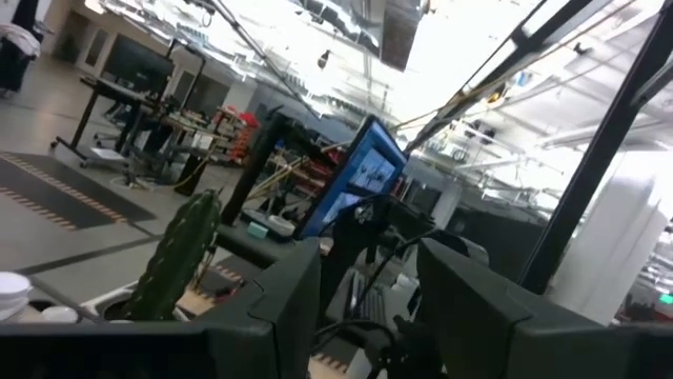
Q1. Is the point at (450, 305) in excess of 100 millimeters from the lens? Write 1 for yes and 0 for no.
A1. 0

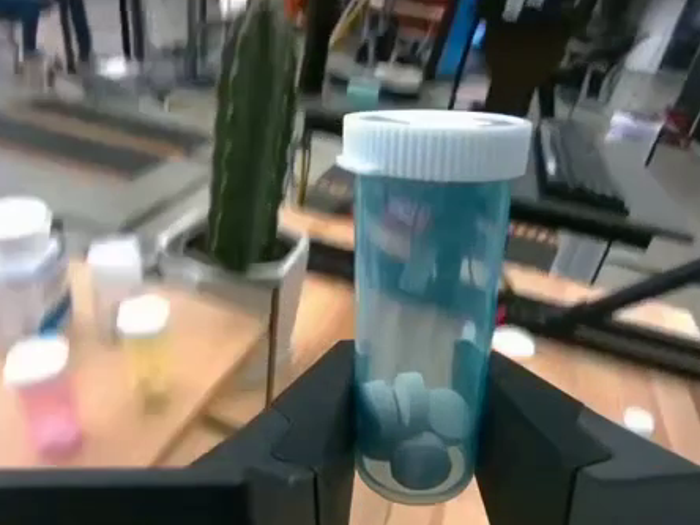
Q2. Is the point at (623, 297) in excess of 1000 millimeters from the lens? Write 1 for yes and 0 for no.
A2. 0

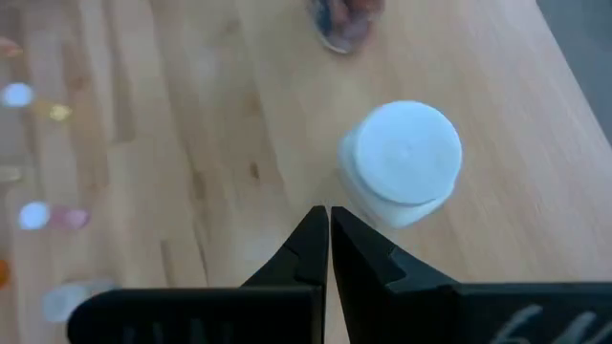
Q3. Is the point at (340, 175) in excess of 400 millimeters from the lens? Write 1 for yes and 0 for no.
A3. 0

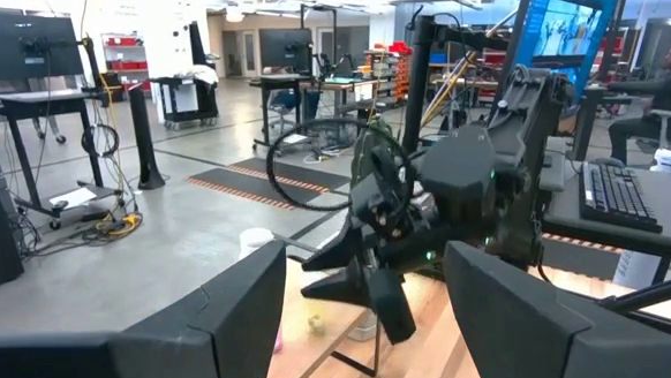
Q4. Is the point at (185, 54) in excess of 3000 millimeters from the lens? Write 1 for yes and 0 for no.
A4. 1

